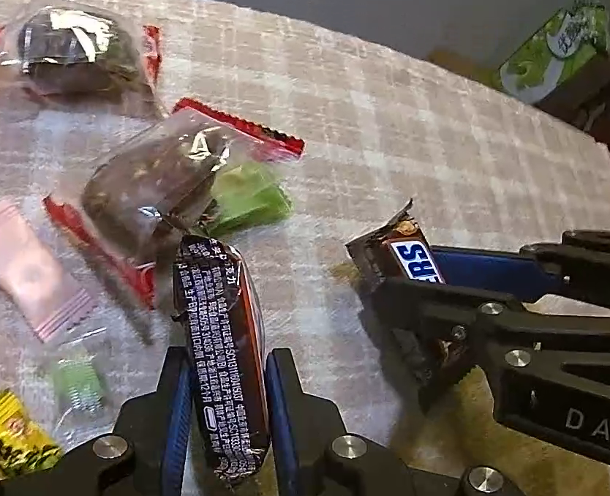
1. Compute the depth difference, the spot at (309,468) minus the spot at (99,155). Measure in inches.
-2.8
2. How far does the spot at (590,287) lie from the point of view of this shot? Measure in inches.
5.8
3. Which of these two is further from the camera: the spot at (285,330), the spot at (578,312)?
spot at (578,312)
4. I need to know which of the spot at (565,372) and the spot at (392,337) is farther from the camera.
spot at (392,337)
